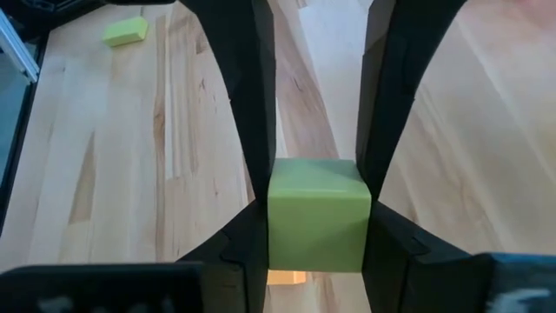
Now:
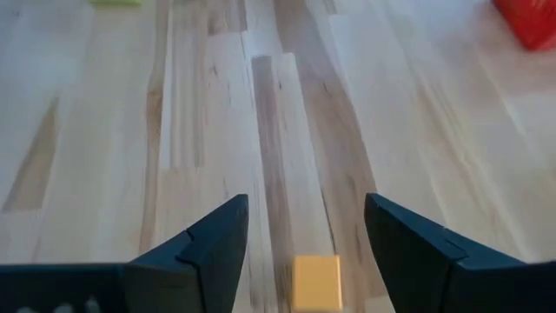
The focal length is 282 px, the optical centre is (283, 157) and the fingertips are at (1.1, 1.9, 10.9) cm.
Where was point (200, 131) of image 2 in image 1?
[194, 142]
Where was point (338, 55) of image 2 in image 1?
[308, 48]
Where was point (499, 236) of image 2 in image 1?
[467, 204]
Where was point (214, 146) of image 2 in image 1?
[205, 153]
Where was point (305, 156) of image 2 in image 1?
[278, 147]
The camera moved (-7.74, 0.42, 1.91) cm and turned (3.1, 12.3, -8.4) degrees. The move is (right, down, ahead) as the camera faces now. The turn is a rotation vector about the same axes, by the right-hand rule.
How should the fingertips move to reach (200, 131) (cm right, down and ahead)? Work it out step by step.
Match in image 1: (194, 142)
Lens distortion: small
With the camera's turn undone = (194, 142) rotated by (-3.1, -12.3, 8.4) degrees = (124, 138)
Parallax in x = 124 - 200 = -76 px
Pixels from centre = 124 - 283 = -159 px
Depth = (focal length · move right - pixels from centre · move ahead) / parallax = (282 · (-7.74) - (-159) · 1.91) / (-76) = (-2182.68 - (-303.69)) / (-76) = -1878.99 / (-76) = 24.7 cm
Right of the camera = (x - centre x) · depth / focal length = (200 - 283) · 24.7 / 282 = -7.3 cm
Down from the camera = (y - centre y) · depth / focal length = (131 - 157) · 24.7 / 282 = -2.3 cm
Offset = (right, down, depth) - fingertips = (-7.3, -2.3, 24.7) - (1.1, 1.9, 10.9) = (-8.4, -4.2, 13.8) cm
Between the fingers? no
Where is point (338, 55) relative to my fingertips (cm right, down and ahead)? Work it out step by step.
Match in image 1: (308, 48)
Lens distortion: small
With the camera's turn undone = (308, 48) rotated by (-3.1, -12.3, 8.4) degrees = (262, 66)
Parallax in x = 262 - 338 = -76 px
Pixels from centre = 262 - 283 = -21 px
Depth = (focal length · move right - pixels from centre · move ahead) / parallax = (282 · (-7.74) - (-21) · 1.91) / (-76) = (-2182.68 - (-40.11)) / (-76) = -2142.57 / (-76) = 28.2 cm
Right of the camera = (x - centre x) · depth / focal length = (338 - 283) · 28.2 / 282 = 5.5 cm
Down from the camera = (y - centre y) · depth / focal length = (55 - 157) · 28.2 / 282 = -10.2 cm
Offset = (right, down, depth) - fingertips = (5.5, -10.2, 28.2) - (1.1, 1.9, 10.9) = (4.4, -12.1, 17.3) cm
Between the fingers? no
